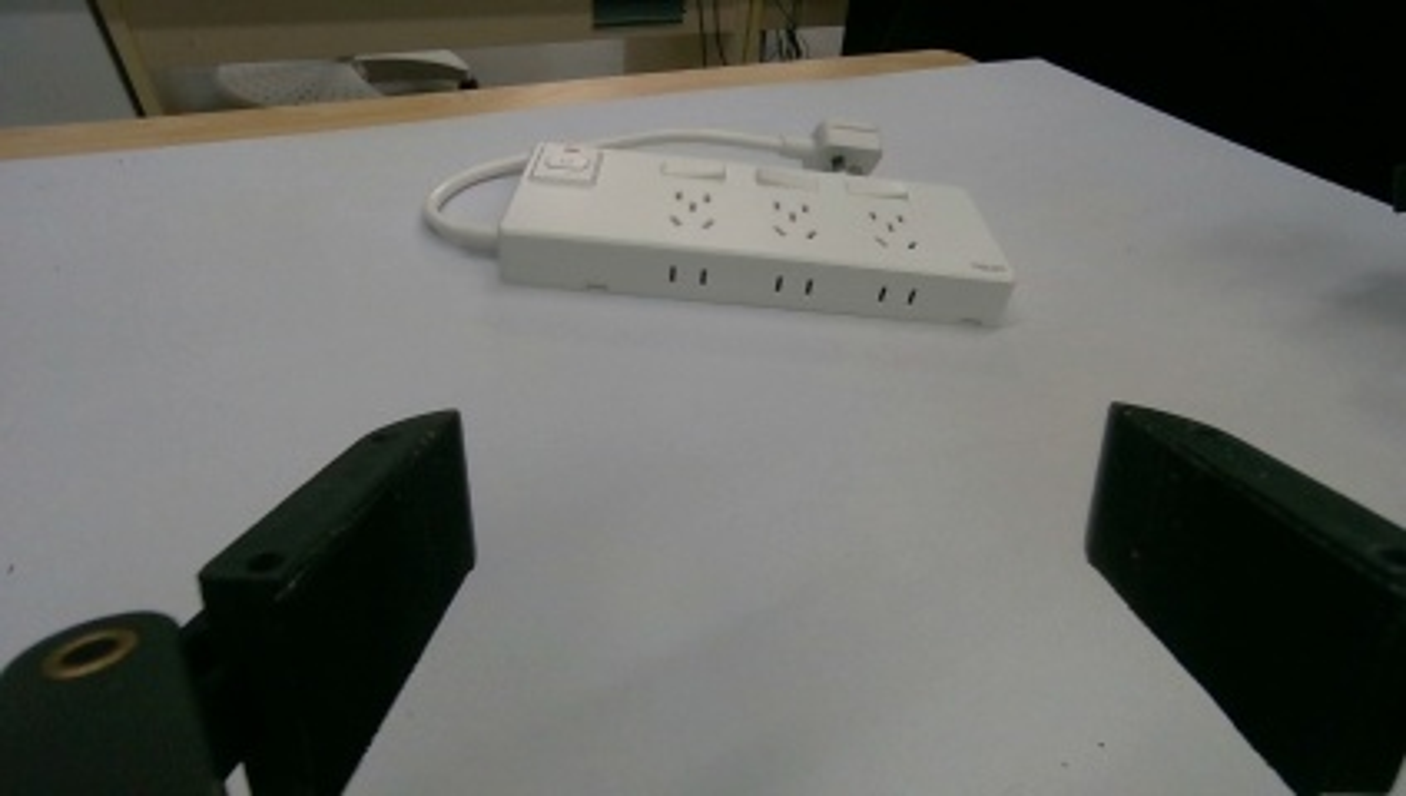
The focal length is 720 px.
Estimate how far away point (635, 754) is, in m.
0.16
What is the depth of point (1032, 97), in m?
0.56
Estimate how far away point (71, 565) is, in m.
0.18
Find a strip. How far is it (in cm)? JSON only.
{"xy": [754, 240], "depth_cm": 29.5}
